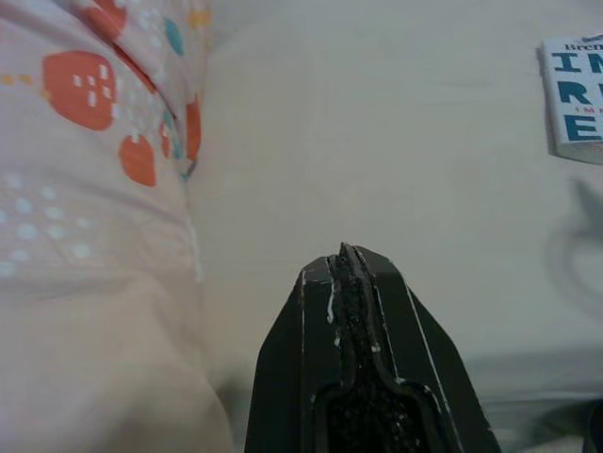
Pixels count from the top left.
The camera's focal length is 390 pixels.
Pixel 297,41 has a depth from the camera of 312 mm.
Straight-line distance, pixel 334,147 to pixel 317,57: 106 mm.
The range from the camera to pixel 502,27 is 326 mm.
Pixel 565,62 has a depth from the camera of 286 mm.
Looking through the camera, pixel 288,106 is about 263 mm away.
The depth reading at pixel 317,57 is 299 mm.
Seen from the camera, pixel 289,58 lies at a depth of 298 mm.
